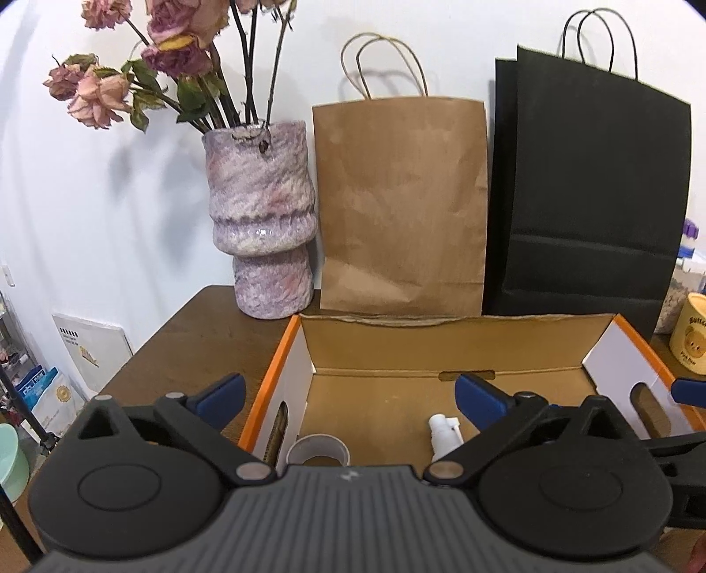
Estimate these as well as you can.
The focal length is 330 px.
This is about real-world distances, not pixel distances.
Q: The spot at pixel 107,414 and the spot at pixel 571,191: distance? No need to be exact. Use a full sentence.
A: The straight-line distance between the spot at pixel 107,414 and the spot at pixel 571,191 is 38cm.
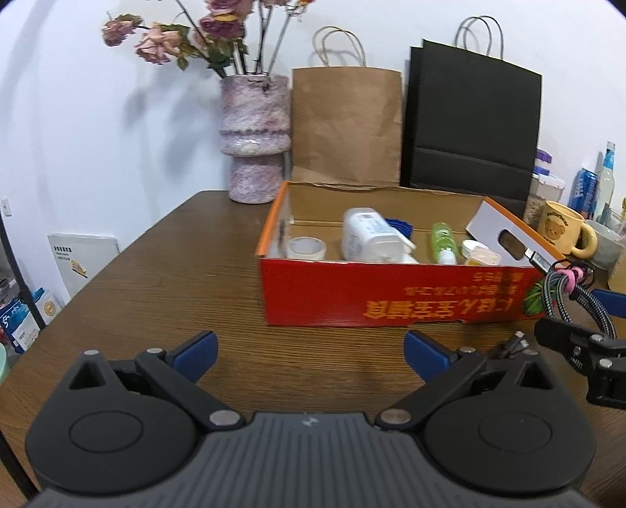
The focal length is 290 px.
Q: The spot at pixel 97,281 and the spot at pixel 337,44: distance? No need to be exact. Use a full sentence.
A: The straight-line distance between the spot at pixel 97,281 and the spot at pixel 337,44 is 58cm.
